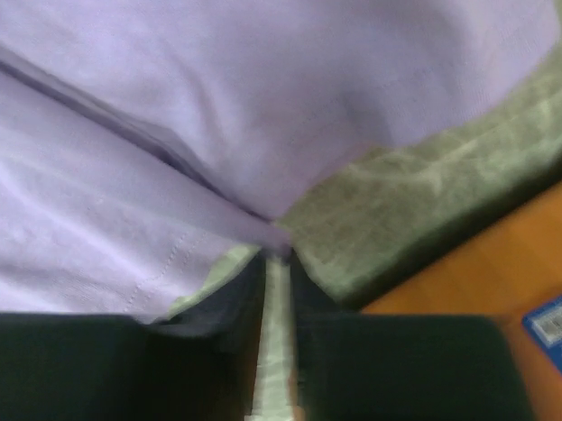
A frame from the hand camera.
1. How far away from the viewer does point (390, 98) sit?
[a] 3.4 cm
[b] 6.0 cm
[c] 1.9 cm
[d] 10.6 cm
[d] 10.6 cm
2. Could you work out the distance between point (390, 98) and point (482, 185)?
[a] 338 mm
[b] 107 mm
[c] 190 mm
[b] 107 mm
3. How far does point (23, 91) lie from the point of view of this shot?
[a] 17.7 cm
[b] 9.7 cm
[b] 9.7 cm
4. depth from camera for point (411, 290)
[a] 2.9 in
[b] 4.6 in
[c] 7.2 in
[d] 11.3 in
[c] 7.2 in
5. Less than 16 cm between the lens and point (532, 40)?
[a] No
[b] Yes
[b] Yes
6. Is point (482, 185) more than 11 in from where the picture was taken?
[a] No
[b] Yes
[a] No
